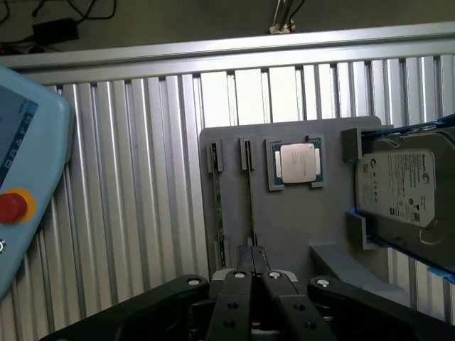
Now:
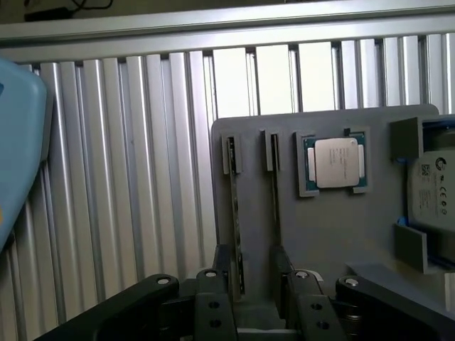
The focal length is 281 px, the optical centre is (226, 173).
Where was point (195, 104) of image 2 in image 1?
[186, 116]
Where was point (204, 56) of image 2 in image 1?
[193, 78]
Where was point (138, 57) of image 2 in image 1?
[141, 79]
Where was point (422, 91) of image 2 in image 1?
[369, 104]
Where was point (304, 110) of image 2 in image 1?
[273, 120]
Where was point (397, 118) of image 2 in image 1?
[347, 128]
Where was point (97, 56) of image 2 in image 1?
[108, 79]
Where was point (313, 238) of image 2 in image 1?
[281, 223]
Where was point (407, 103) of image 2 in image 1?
[357, 114]
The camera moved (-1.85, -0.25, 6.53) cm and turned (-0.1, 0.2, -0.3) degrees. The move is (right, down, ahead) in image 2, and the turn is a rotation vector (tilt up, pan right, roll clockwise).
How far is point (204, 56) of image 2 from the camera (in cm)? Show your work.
Match in image 1: (193, 78)
Lens distortion: small
Without the rotation = (193, 78) rotated by (0.1, -0.2, 0.3) degrees = (192, 77)
Shift in y = 77 - 56 = 21 px
Pixels from centre = 77 - 173 = -96 px
Depth = (focal length · move down - pixels from centre · move ahead) / shift = (281 · (-0.25) - (-96) · 6.53) / 21 = (-70.25 - (-626.88)) / 21 = 556.63 / 21 = 26.5 cm
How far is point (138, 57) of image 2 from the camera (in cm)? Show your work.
Match in image 1: (141, 79)
Lens distortion: small
Without the rotation = (141, 79) rotated by (0.1, -0.2, 0.3) degrees = (140, 78)
Shift in y = 78 - 57 = 21 px
Pixels from centre = 78 - 173 = -95 px
Depth = (focal length · move down - pixels from centre · move ahead) / shift = (281 · (-0.25) - (-95) · 6.53) / 21 = (-70.25 - (-620.35)) / 21 = 550.1 / 21 = 26.2 cm
